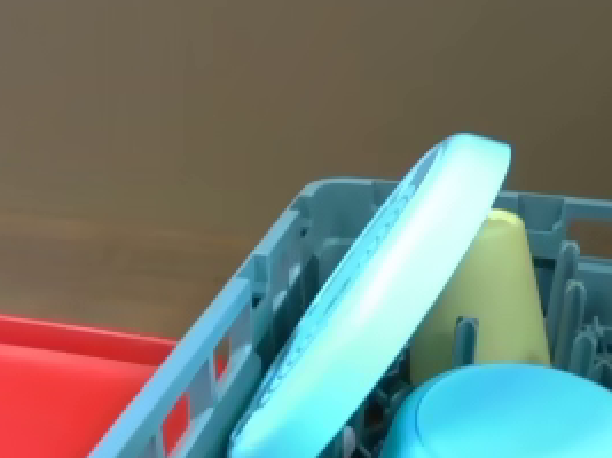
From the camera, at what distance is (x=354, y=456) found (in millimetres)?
349

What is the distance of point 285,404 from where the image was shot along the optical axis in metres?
0.24

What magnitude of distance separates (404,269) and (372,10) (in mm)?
385

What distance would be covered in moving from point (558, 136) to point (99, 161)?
1.285 ft

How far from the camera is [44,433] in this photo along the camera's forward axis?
1.315ft

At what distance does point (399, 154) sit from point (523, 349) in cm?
28.4

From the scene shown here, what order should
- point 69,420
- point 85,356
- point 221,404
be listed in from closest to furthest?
point 221,404 → point 69,420 → point 85,356

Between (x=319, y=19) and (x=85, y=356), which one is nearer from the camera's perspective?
(x=85, y=356)

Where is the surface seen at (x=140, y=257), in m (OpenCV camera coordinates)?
(-0.132, 0.024, 0.613)

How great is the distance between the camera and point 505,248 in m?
0.35

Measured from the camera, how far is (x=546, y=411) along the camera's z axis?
0.864 feet

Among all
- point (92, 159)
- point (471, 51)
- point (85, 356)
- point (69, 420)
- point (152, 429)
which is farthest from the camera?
point (92, 159)

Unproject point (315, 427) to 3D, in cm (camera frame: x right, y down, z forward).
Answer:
(0.3, 6.4, 23.8)

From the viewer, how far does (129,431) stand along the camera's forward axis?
253mm

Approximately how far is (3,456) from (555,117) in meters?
0.44

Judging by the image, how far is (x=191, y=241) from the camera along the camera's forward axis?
0.64 metres

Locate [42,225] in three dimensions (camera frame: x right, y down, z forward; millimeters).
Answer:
(-232, -2, 675)

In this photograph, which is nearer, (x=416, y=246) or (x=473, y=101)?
(x=416, y=246)

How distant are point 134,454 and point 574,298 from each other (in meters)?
0.31

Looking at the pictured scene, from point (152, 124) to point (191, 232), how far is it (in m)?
0.10

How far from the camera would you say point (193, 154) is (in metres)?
0.65

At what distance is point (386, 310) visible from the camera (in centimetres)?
22.9
